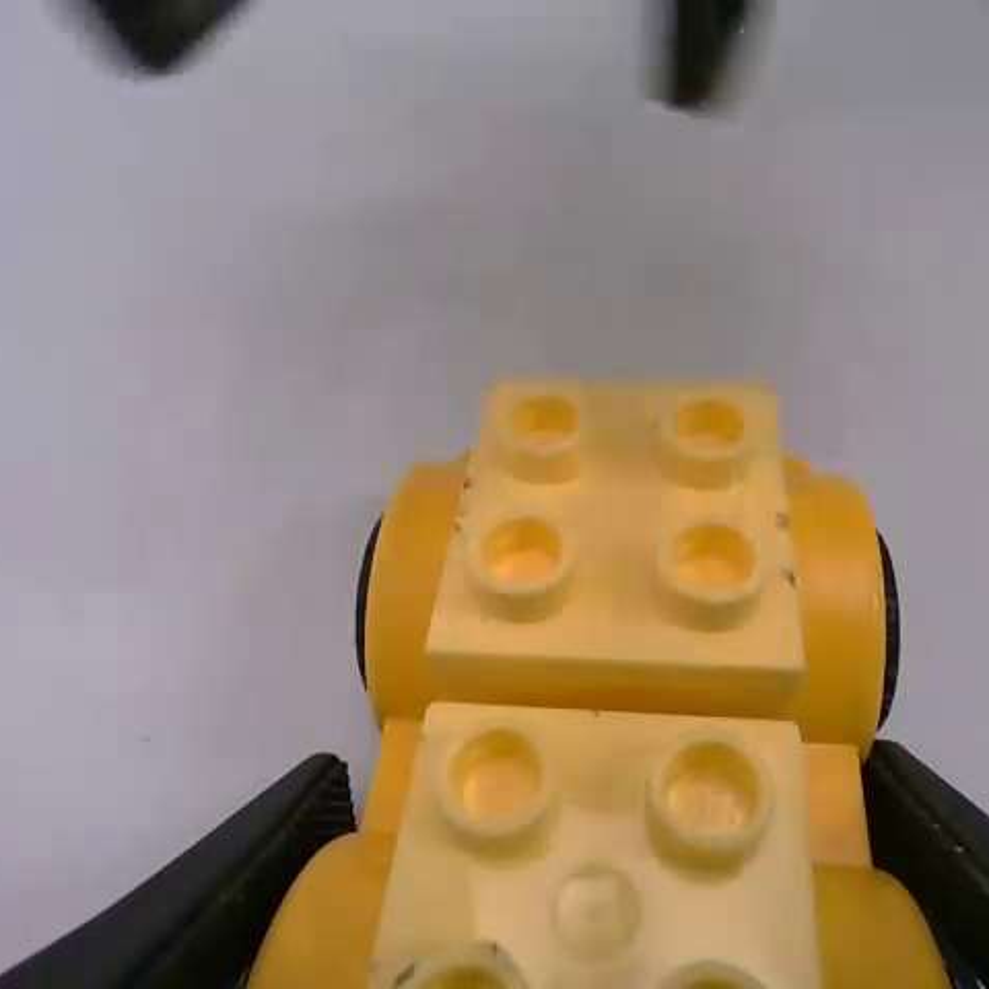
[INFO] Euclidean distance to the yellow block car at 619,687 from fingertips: 3 centimeters
